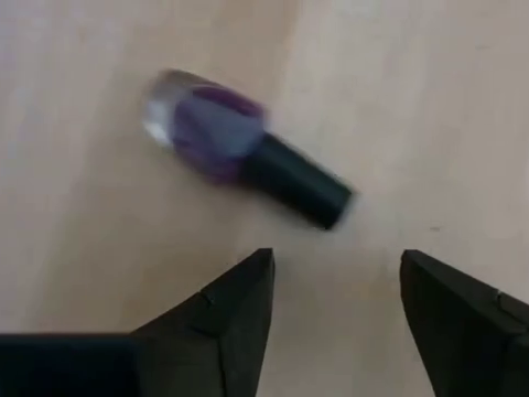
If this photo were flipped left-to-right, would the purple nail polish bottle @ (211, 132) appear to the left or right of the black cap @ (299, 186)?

right

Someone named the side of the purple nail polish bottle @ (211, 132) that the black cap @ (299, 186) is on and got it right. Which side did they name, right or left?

right

